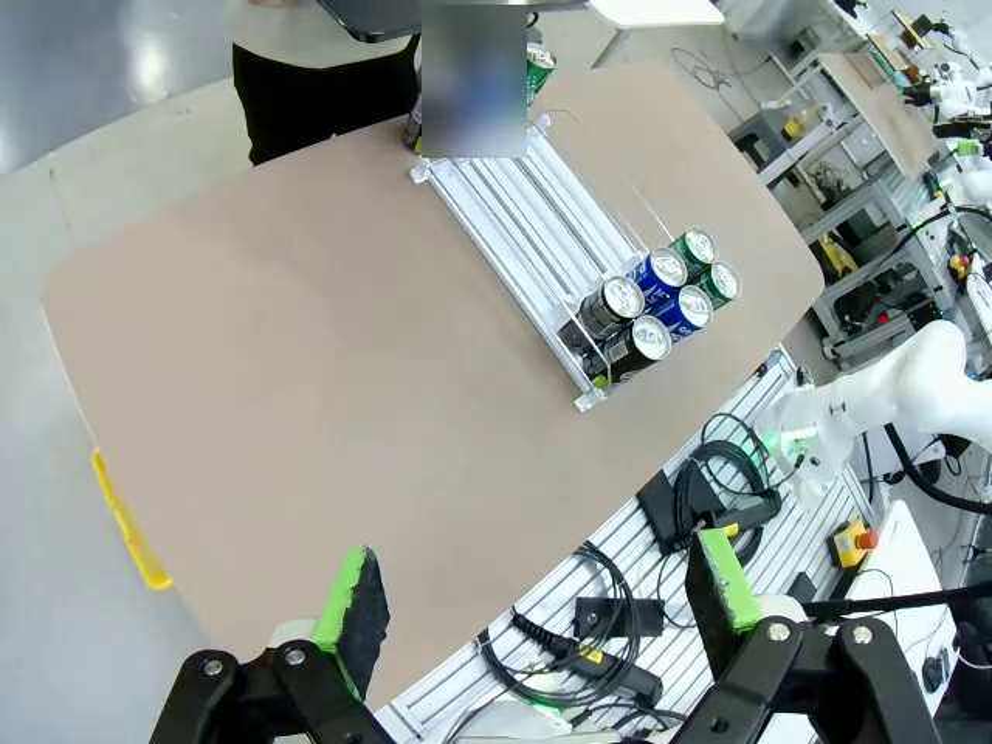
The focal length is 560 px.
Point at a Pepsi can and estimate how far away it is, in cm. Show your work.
Pixel: (659, 275)
Endpoints: (645, 260), (677, 292)
Apparent size = sqrt((677 - 645)^2 + (292 - 260)^2) = 45 px
Actual size: about 5.1 cm
Distance from the camera = focal length * actual size / apparent size = 560 * 5.1 / 45 = 63.5 cm
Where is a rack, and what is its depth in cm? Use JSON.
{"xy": [535, 220], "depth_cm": 73.9}
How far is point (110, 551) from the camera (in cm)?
110.0
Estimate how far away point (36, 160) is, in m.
1.259
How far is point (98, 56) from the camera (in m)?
1.432
